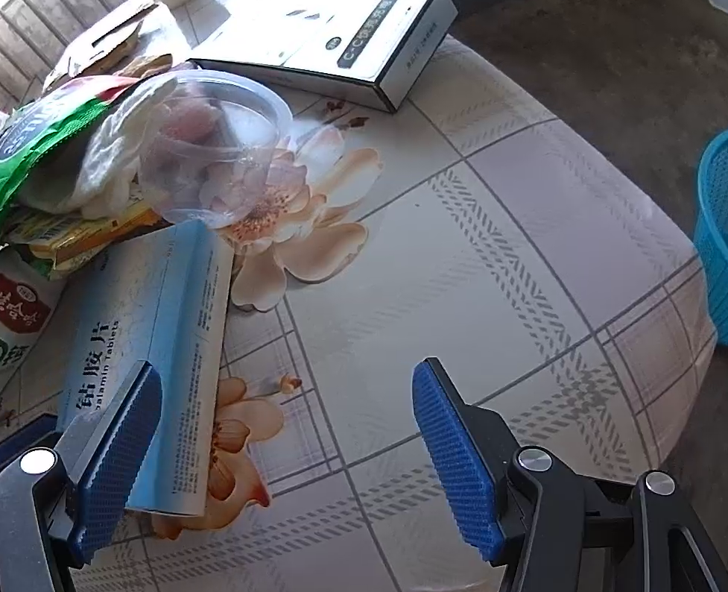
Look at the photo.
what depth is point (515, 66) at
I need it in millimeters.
850
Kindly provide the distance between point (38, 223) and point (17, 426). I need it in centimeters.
13.7
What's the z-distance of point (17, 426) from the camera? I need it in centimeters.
22.3
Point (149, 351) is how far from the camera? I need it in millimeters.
172
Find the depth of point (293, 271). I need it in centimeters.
20.4
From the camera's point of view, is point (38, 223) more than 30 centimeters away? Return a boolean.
false
